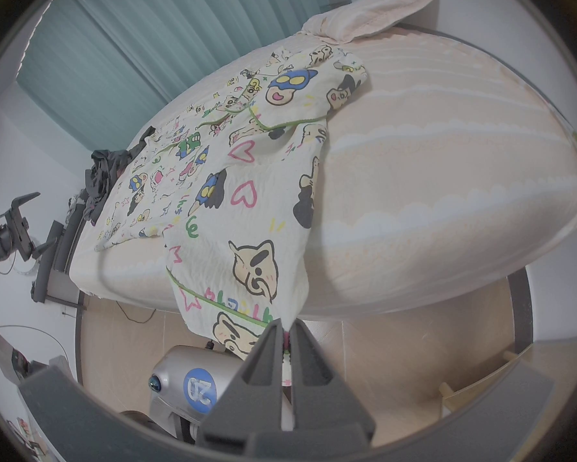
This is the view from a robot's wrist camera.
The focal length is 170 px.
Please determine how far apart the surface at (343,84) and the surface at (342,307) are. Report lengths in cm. Just about 20.6 centimetres.
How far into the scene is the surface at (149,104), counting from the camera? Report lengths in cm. It's roughly 113.6 centimetres from the lens.
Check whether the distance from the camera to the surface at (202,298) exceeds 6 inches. No.
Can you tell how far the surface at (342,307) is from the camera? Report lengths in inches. The camera is 4.6 inches from the surface at (342,307).
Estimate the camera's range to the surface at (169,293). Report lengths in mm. Estimated at 157 millimetres.
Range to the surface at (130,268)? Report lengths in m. Around 0.173 metres.
